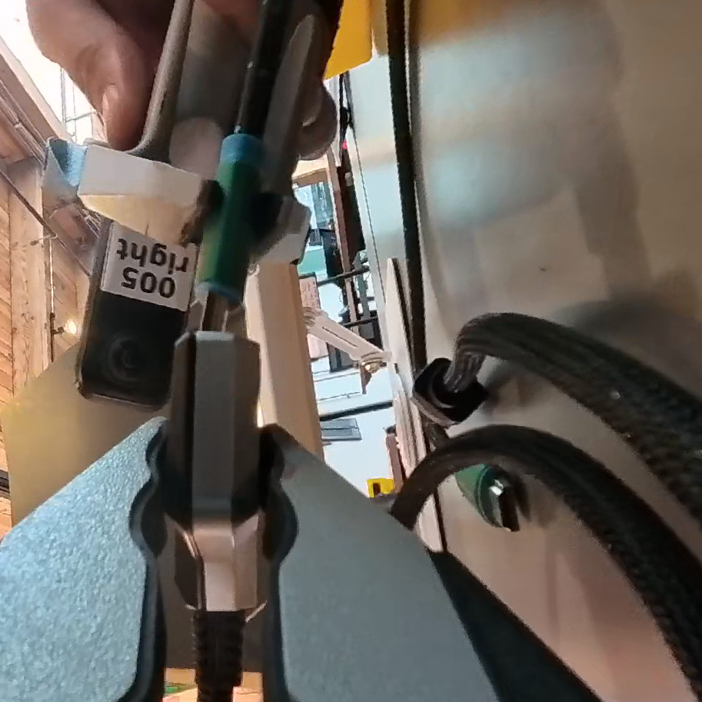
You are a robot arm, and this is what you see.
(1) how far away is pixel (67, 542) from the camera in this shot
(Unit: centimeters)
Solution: The camera is 8.4 centimeters from pixel (67, 542).
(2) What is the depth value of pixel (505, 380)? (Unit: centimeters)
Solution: It's about 18.0 centimeters away.
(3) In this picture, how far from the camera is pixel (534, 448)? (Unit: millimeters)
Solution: About 119 millimeters.
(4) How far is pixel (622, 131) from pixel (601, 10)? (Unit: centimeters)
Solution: Looks like 1.6 centimeters.
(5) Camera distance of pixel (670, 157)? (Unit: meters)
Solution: Maybe 0.086 meters.
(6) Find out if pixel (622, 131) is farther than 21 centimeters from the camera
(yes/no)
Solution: No.
